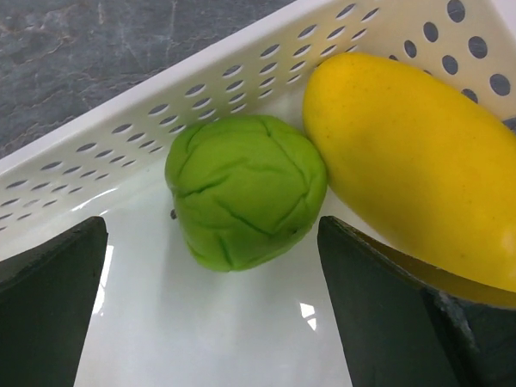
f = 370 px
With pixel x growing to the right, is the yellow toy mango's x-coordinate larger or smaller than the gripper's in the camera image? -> Larger
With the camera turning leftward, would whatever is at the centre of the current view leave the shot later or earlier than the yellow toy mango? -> Later
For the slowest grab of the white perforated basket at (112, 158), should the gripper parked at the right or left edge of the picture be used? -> Right
